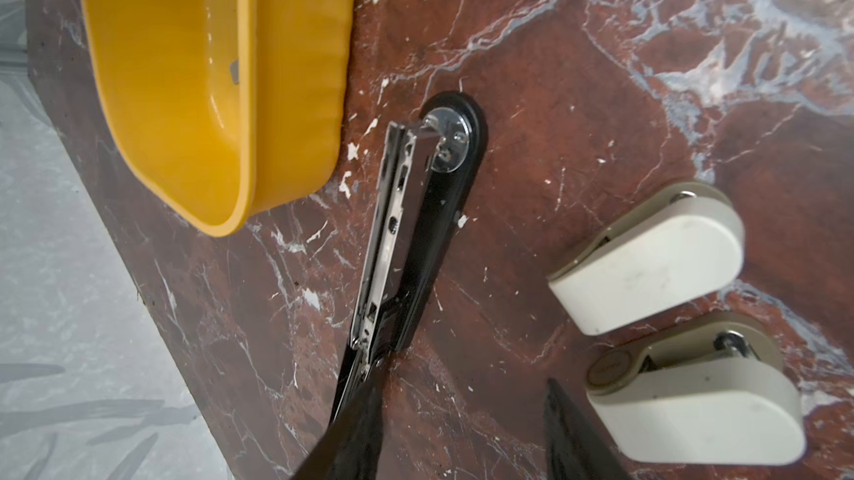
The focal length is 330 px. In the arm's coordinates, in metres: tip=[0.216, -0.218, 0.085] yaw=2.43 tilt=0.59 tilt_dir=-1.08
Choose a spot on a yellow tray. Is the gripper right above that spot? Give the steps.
Yellow tray: at (225, 130)
Where the gripper would land: (545, 283)
Gap right in the picture ≈ -0.247 m
Gap up in the picture ≈ 0.063 m
Picture right, in the arm's axes = (cos(yaw), sin(yaw)) = (cos(2.43), sin(2.43)) = (-0.757, 0.653)
Picture up, in the arm's axes = (-sin(yaw), cos(yaw)) = (-0.653, -0.757)
Move = gap right · picture right + gap up · picture up = -0.247 · (-0.757, 0.653) + 0.063 · (-0.653, -0.757) = (0.146, -0.209) m
New position = tip + move = (0.216, -0.218) + (0.146, -0.209) = (0.362, -0.427) m
Length of the move = √(0.146² + (-0.209)²) = 0.255 m
Lined up (within 0.02 m)? 0.255 ≥ 0.02, so no
